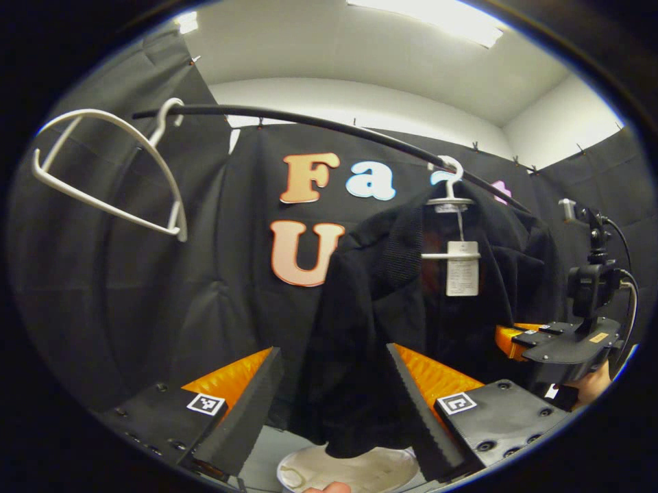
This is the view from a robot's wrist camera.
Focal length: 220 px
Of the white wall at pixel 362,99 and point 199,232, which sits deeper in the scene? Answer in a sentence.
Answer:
Looking at the white wall at pixel 362,99 and point 199,232, the one further back is the white wall at pixel 362,99.
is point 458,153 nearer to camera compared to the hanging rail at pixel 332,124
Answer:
No.
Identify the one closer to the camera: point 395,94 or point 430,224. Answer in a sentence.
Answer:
Of point 395,94 and point 430,224, the lower depth value goes to point 430,224.
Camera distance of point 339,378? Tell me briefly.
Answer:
From the lens, point 339,378 is about 27.8 cm away.
